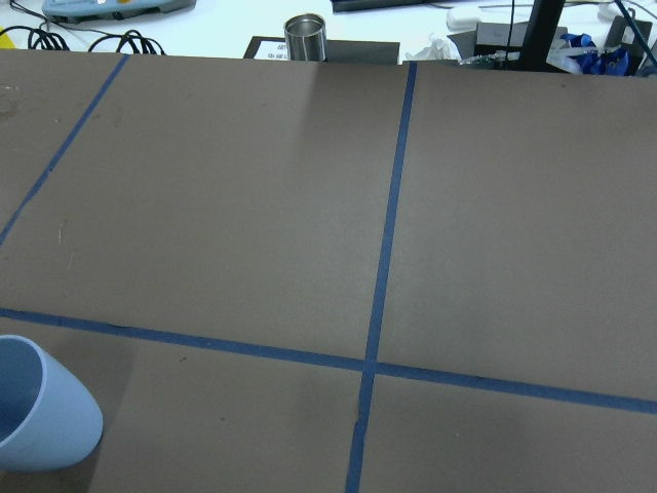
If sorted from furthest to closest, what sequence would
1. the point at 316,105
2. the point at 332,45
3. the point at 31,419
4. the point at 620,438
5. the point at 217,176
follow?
the point at 332,45 > the point at 316,105 > the point at 217,176 > the point at 620,438 > the point at 31,419

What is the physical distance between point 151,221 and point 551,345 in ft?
1.28

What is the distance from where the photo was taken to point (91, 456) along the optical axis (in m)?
0.37

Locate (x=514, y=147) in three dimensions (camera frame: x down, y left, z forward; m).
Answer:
(-0.103, -0.195, 0.499)

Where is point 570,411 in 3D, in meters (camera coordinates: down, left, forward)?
(0.127, -0.184, 0.362)

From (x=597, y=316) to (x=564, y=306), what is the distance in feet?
0.09

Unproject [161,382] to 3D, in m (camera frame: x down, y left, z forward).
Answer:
(0.115, 0.140, 0.395)

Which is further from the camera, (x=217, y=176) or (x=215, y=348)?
(x=217, y=176)

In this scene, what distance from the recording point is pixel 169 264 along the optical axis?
45.4 cm

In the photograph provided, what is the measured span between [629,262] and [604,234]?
0.03m

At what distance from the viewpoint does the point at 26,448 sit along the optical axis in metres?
0.30

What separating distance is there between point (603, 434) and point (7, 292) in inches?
20.77

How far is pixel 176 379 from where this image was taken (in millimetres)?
395

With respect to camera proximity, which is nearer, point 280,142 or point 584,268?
point 584,268

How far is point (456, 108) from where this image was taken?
0.53m

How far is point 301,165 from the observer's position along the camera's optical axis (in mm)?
506

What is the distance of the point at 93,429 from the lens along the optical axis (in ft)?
1.21

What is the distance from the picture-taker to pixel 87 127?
1.831 ft

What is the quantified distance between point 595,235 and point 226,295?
0.34m

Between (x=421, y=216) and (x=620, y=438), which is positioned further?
(x=421, y=216)

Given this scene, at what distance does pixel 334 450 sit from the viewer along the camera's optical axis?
35.9cm

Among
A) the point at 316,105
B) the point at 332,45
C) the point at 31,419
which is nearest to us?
the point at 31,419

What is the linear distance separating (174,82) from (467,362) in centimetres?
47.1
